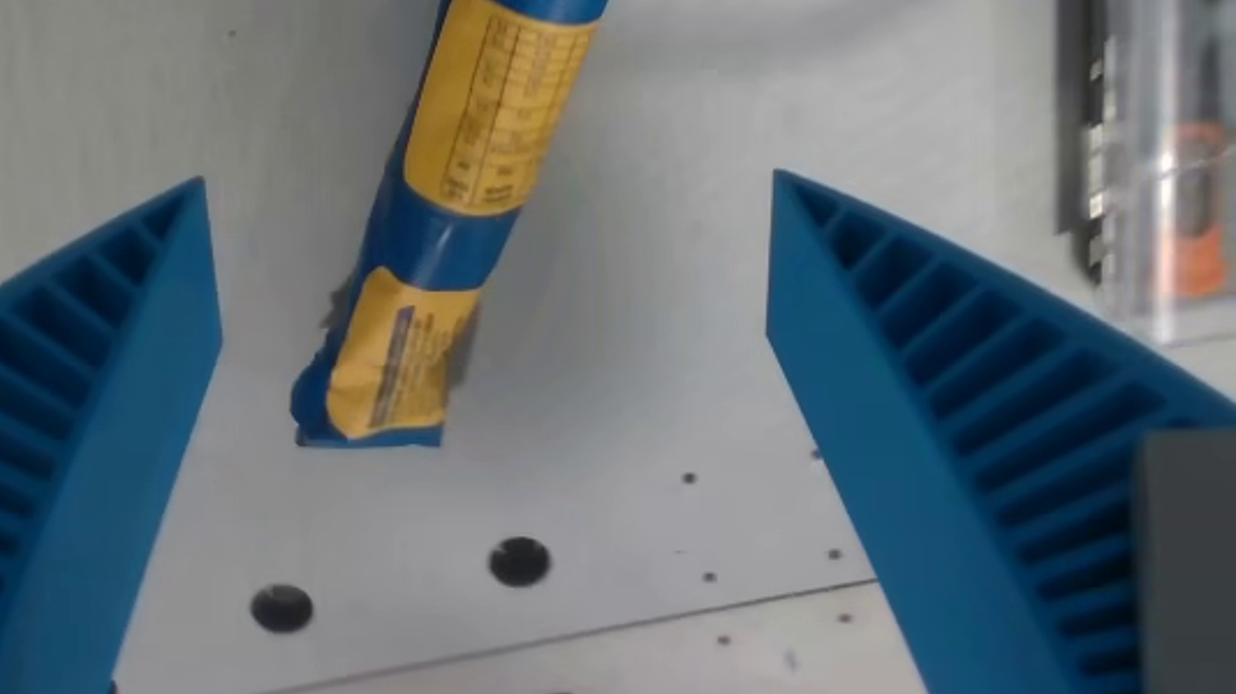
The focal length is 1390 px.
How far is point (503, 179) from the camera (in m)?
0.31
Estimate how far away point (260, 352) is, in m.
0.37
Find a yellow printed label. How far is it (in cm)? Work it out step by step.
Pixel: (503, 70)
Edge pixels: (423, 86), (554, 127)
Size in the image = √((554 − 423)² + (127 − 86)²) = 137 px
Physical size ≈ 3.0 cm
Distance = focal length × physical size / size in the image = 1390 × 3.0 / 137 = 30.4 cm
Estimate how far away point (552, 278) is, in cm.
36.2
